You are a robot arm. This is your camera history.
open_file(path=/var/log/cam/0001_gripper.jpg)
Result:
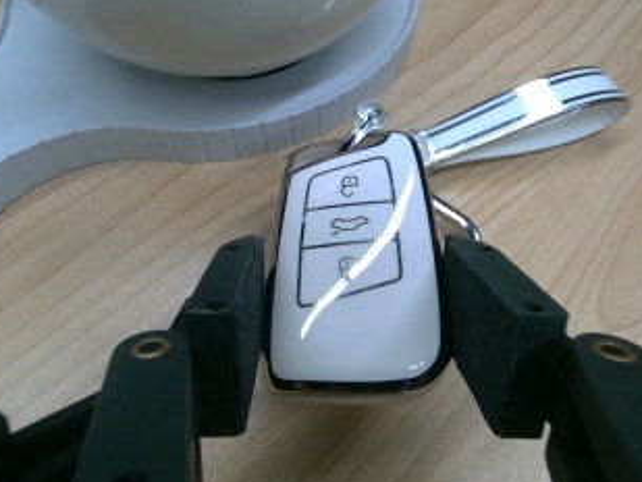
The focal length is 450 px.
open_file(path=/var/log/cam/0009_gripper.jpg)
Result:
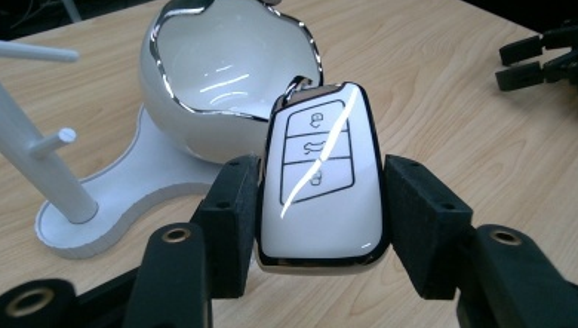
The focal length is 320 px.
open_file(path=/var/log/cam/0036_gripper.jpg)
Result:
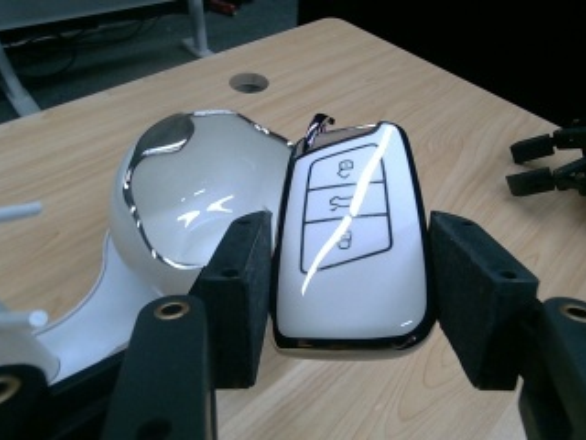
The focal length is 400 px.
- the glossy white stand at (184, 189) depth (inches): 11.6
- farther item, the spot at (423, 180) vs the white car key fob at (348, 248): spot at (423, 180)
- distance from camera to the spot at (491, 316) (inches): 2.7
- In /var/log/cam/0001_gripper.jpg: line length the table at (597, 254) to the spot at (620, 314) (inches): 0.8
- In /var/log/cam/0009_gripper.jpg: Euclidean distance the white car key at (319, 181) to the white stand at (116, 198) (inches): 7.4
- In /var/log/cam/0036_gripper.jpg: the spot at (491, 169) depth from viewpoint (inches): 16.7
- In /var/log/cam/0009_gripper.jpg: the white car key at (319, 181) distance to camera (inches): 4.2
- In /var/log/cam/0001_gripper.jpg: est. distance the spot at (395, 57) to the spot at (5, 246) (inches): 5.9
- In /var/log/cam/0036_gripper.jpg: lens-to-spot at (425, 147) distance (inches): 17.4
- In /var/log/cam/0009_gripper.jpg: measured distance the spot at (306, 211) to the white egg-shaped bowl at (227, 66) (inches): 8.2
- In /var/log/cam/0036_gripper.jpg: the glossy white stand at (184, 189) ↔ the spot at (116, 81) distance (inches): 64.2
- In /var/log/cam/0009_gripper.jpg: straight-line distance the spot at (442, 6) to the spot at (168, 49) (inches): 17.3
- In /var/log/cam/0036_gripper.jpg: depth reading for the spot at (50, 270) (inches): 12.2
